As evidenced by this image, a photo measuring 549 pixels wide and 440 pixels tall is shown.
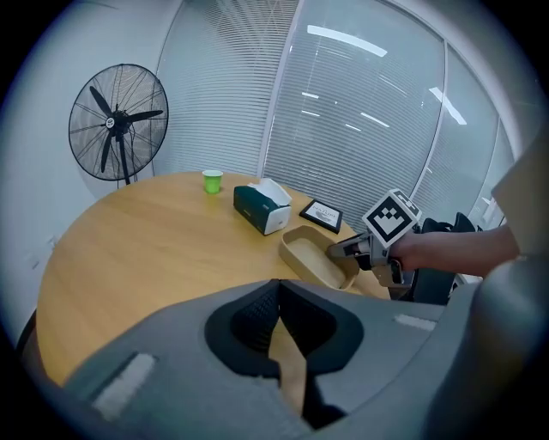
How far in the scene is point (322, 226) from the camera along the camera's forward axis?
432mm

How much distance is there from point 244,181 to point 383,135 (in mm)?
856

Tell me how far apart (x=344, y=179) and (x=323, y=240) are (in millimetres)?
618

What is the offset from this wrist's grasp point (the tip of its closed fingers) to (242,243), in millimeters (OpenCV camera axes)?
(-85, 6, 179)

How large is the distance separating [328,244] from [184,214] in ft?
1.285

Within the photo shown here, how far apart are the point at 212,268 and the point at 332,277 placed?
25.0cm

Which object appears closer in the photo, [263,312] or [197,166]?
[263,312]

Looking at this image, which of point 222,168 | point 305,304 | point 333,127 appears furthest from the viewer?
point 222,168

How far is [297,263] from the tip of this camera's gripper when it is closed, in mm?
140

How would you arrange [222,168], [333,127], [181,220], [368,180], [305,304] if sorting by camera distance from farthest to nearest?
1. [222,168]
2. [368,180]
3. [333,127]
4. [181,220]
5. [305,304]

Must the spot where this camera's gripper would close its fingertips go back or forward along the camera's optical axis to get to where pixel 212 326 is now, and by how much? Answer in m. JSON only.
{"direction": "back", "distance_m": 0.067}

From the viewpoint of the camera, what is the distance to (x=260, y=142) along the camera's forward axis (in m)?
0.722

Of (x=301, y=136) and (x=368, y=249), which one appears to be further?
(x=301, y=136)

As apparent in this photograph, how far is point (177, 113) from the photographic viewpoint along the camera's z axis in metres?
0.666

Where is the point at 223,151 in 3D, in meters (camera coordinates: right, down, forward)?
(-0.353, -0.445, 0.782)

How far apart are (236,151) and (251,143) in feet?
0.383

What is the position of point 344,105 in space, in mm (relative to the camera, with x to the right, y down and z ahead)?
(380, -628, 537)

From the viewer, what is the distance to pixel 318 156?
71.5 cm

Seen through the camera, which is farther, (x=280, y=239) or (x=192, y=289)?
(x=280, y=239)

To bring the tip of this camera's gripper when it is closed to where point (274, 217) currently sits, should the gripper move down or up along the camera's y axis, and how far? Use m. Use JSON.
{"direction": "up", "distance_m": 0.053}

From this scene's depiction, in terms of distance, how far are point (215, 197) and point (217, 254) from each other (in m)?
0.260

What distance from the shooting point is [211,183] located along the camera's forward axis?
427mm

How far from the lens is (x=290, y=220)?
1.386ft

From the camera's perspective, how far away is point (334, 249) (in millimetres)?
267

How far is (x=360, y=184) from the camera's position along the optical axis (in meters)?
0.743

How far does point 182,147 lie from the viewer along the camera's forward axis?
80.0cm

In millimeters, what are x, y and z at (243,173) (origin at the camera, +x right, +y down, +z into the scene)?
(-222, -302, 837)
